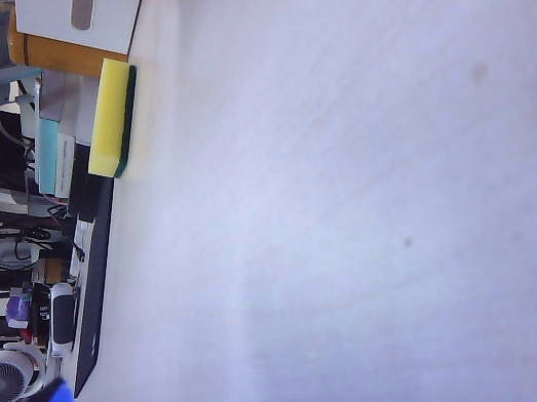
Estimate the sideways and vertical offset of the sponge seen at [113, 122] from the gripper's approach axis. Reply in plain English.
The alignment correction needed for the sponge seen at [113, 122] in the end effector's frame is 17.4 centimeters to the left and 9.2 centimeters down.
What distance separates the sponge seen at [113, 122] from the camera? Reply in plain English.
I'd estimate 45.6 centimeters.
